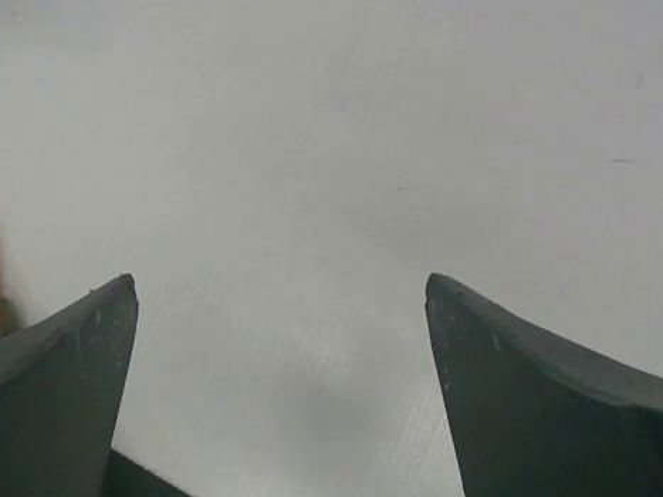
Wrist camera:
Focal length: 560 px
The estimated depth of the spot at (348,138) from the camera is 43.3 cm.
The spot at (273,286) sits 40.7 cm from the camera.
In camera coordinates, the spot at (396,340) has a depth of 39.6 cm.
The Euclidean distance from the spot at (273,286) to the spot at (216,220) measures 6.8 cm.
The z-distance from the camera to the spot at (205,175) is 42.9 cm.
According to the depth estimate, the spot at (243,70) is 44.9 cm from the camera.
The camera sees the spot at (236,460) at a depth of 38.1 cm.
